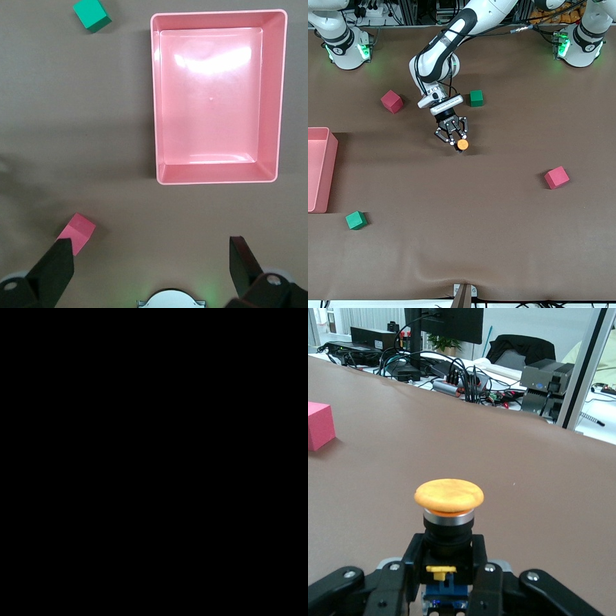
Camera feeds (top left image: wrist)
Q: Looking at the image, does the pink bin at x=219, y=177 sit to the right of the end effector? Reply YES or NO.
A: YES
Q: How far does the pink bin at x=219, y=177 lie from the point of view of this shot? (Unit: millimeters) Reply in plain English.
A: Roughly 554 mm.
